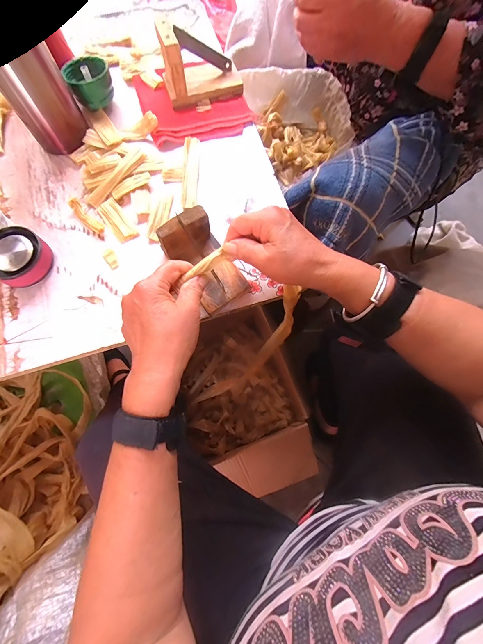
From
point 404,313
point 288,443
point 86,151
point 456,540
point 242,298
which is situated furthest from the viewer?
point 288,443

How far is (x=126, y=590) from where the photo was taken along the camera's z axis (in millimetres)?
200

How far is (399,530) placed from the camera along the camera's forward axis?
20.7cm

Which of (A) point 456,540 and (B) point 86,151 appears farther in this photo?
(B) point 86,151

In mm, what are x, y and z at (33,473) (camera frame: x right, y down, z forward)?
(-406, 296, 555)

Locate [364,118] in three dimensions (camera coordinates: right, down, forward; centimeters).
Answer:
(23.8, -39.3, 55.1)

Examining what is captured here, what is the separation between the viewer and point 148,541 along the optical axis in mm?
219

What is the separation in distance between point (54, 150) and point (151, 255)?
0.22 metres

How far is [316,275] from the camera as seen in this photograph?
26.7 centimetres

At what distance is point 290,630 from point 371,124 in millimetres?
718

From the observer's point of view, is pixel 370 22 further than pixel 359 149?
No

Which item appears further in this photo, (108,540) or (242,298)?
(242,298)

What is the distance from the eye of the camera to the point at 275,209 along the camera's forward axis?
0.884 feet

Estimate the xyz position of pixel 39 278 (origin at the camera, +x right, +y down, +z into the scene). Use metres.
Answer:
(-0.252, -0.054, 0.354)

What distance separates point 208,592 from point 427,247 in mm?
778

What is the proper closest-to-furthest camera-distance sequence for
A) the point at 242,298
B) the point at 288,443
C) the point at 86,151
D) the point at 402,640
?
the point at 402,640, the point at 242,298, the point at 86,151, the point at 288,443

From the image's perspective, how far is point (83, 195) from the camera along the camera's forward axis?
38.7 cm

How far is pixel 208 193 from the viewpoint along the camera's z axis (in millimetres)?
395

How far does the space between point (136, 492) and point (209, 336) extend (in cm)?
53.4

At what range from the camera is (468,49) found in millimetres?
336

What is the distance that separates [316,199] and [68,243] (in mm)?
352

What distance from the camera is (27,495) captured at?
0.55 meters

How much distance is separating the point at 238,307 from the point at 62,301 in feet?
0.71
